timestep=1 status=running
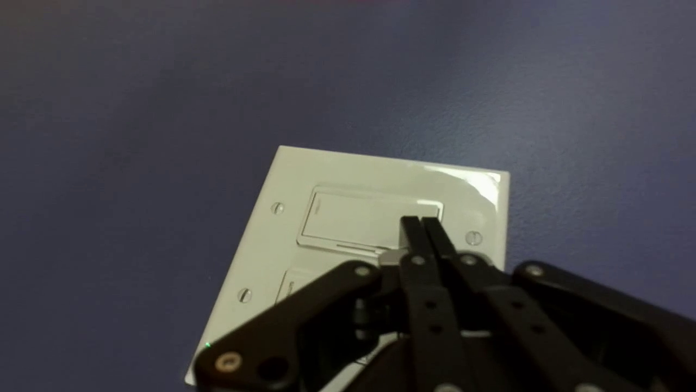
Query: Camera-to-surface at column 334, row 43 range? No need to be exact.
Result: roughly 27 cm
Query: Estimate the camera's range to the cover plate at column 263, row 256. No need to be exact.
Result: roughly 19 cm
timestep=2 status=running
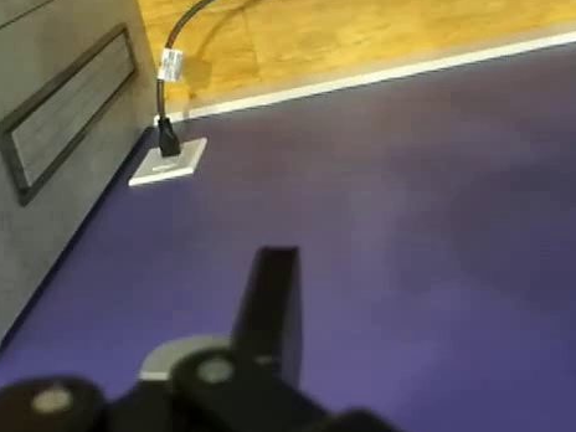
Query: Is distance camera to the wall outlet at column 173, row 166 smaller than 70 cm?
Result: no
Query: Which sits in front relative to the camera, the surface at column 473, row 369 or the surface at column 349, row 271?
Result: the surface at column 473, row 369
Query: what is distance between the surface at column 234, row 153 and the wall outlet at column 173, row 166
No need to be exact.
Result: roughly 8 cm
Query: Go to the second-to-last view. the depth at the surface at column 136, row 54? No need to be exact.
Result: roughly 30 cm
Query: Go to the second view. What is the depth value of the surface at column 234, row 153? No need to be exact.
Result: roughly 116 cm
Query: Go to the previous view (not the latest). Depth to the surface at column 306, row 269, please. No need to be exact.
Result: roughly 18 cm
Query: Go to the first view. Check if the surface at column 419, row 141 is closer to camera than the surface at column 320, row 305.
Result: no
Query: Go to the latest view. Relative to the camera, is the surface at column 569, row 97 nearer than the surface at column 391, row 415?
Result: no
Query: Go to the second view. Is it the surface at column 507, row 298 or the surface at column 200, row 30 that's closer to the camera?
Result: the surface at column 507, row 298
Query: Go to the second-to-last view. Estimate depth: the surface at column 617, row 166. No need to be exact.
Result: roughly 19 cm
